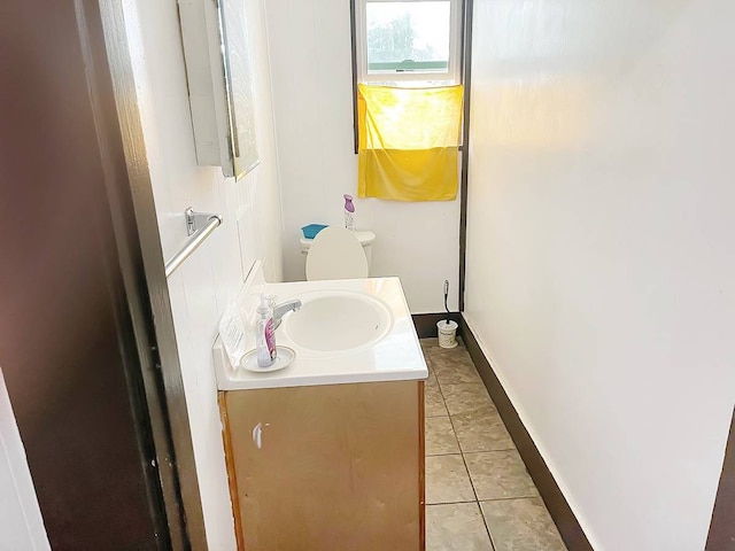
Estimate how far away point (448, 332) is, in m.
3.14
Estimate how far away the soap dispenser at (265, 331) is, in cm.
140.3
